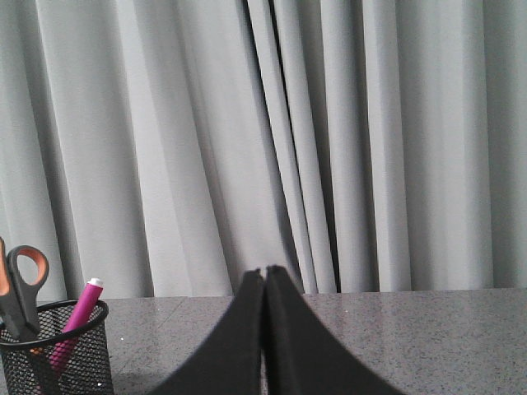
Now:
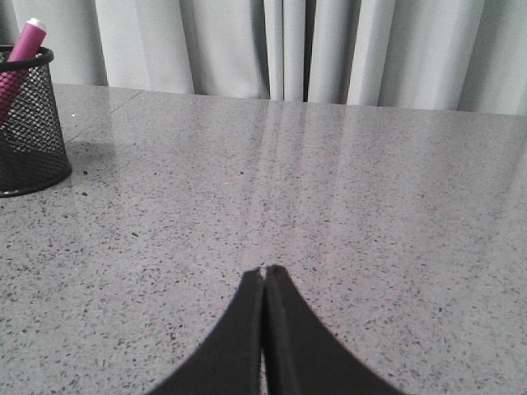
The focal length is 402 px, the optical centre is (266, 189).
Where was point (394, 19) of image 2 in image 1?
[407, 209]
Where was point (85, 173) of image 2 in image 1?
out of view
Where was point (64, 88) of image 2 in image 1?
[114, 304]
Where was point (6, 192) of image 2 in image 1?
out of view
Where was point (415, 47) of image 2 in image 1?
[434, 230]
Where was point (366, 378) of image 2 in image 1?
on the gripper
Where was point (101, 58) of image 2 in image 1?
[149, 270]
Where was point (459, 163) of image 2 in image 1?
[506, 363]
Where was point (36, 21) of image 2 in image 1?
[95, 280]
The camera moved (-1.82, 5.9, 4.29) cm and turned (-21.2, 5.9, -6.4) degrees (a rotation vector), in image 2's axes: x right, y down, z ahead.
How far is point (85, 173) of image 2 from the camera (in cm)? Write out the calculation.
Same point in image 1: out of view, so can't triangulate
Depth: about 35.2 cm
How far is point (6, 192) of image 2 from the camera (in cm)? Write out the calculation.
Same point in image 1: out of view, so can't triangulate
Depth: about 30.3 cm
